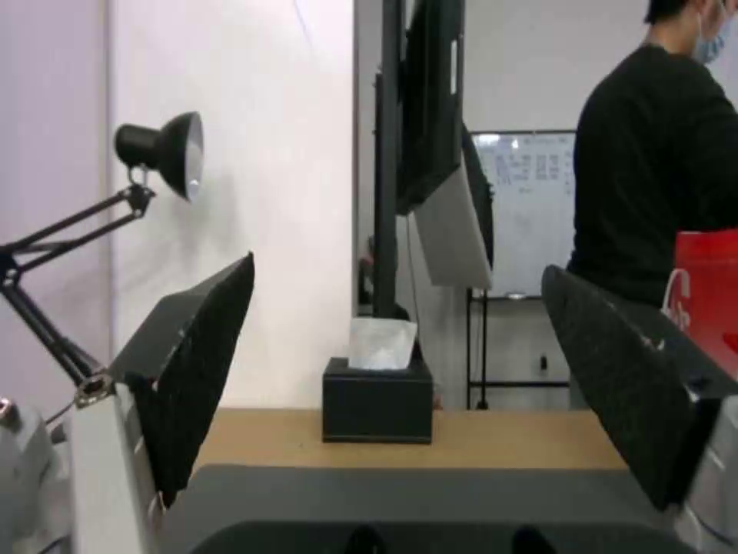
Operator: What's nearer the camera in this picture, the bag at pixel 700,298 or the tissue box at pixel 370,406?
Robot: The bag
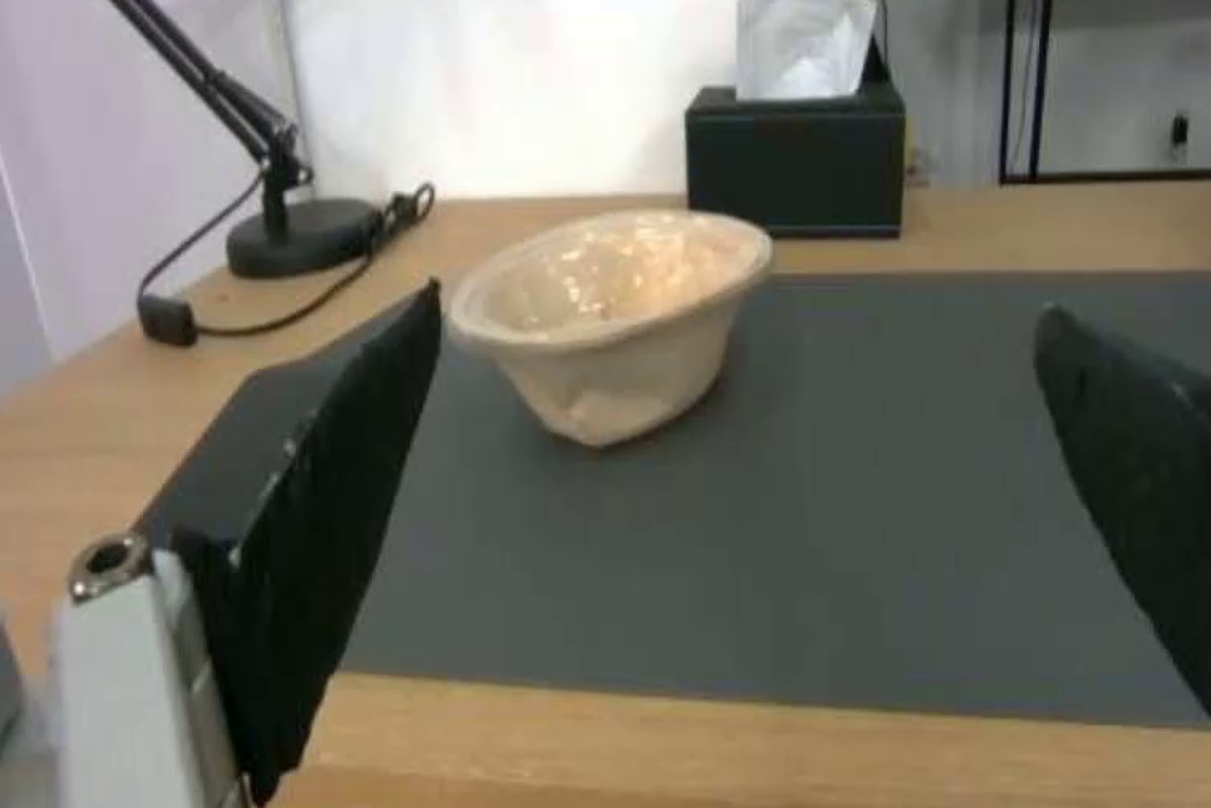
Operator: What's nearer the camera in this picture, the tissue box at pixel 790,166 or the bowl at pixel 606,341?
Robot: The bowl
